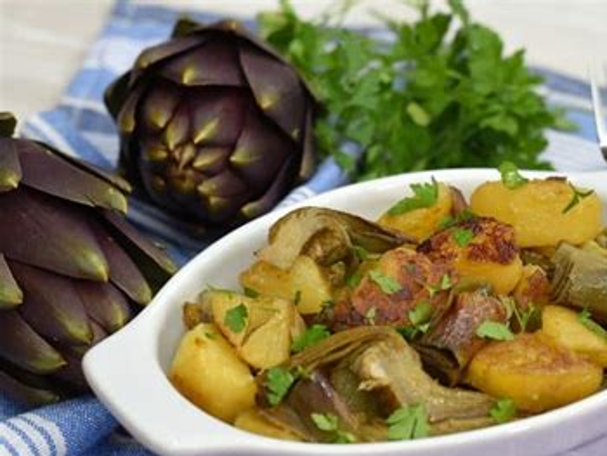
object width the cooked potato chunk @ (533, 373): 27 millimetres
object width the purple artichoke @ (214, 123): 86 millimetres
foreground pick, the purple artichoke @ (214, 123) vs the braised artichoke wedge @ (325, 238): the braised artichoke wedge
physical length of the braised artichoke wedge @ (325, 238): 59 millimetres
depth to the food in dish @ (427, 314): 765 millimetres
the chopped parsley @ (417, 198) overall length: 22 millimetres
